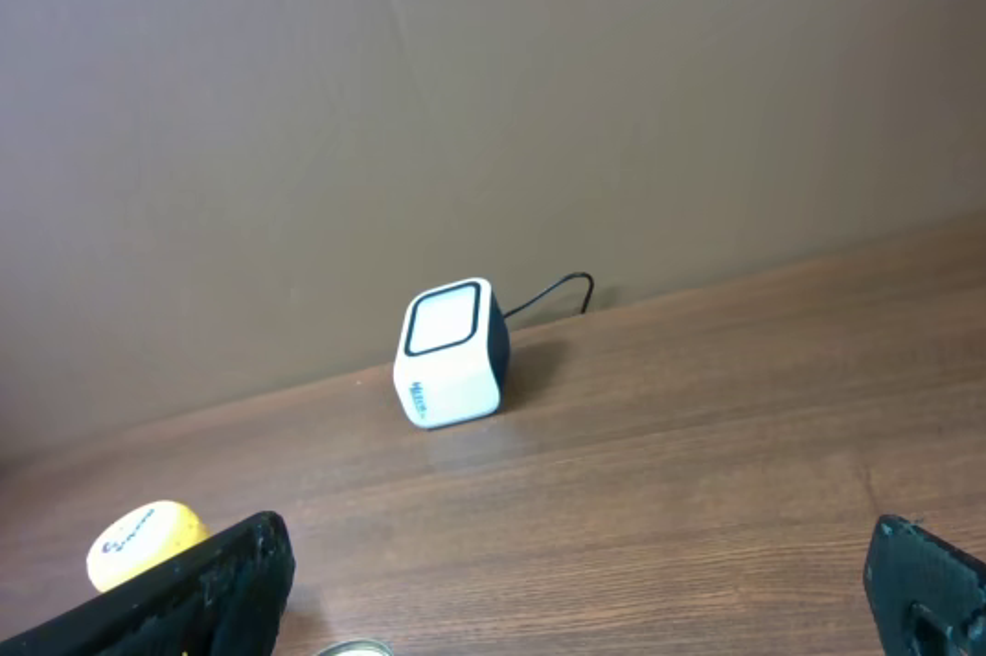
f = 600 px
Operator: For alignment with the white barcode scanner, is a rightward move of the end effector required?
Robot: no
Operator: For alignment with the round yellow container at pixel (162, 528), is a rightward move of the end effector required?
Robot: no
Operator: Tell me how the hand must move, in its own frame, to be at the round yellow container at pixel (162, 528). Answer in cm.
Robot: 24.0 to the left, 17.7 down and 18.6 forward
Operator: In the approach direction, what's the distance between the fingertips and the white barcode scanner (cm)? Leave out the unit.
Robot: 38.6
